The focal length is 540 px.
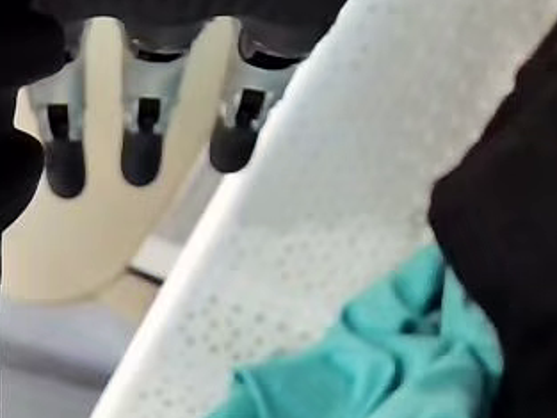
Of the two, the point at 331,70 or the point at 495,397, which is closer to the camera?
the point at 495,397

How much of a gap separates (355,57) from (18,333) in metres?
0.365

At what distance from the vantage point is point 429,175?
0.993 feet

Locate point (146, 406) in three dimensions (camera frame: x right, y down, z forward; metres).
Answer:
(-0.074, 0.113, 0.290)

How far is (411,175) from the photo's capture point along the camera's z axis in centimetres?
30.2

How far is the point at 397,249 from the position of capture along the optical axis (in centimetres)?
30.9

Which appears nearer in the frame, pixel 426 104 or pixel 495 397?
pixel 495 397

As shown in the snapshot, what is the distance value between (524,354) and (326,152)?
133 mm

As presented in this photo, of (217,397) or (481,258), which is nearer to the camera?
(481,258)

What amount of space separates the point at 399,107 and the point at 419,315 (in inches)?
4.06

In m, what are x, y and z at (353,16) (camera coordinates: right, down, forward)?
(0.033, -0.091, 0.281)

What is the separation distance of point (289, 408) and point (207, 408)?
2.63 inches

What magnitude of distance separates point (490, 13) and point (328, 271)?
0.468 feet

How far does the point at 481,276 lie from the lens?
223 mm

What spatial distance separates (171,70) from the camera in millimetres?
115

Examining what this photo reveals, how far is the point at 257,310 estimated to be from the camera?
299mm

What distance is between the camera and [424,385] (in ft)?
0.718

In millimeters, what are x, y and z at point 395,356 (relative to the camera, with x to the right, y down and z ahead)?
(52, 68, 257)

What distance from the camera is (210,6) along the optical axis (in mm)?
73

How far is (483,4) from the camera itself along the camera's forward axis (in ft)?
0.948

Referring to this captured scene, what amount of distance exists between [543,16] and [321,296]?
0.166m
